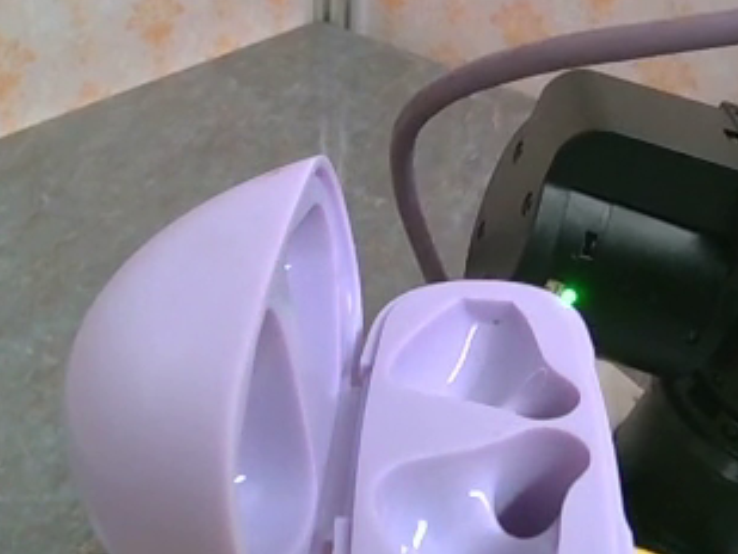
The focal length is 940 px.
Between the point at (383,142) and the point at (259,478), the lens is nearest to the point at (259,478).
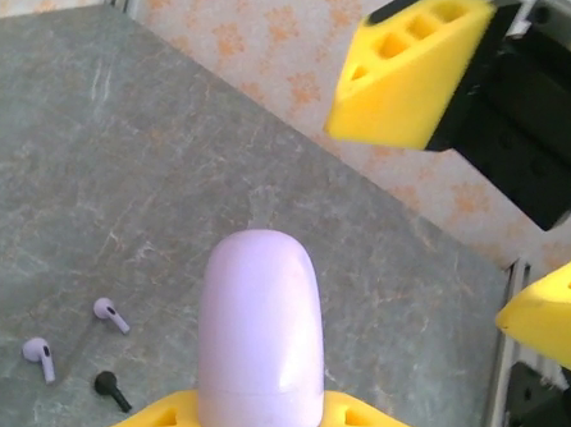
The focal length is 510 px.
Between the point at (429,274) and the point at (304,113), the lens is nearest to the point at (429,274).
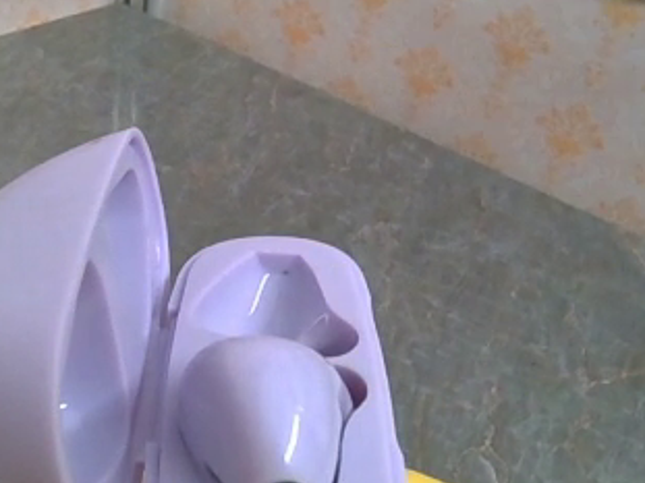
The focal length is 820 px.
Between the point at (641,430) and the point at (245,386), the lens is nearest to the point at (245,386).
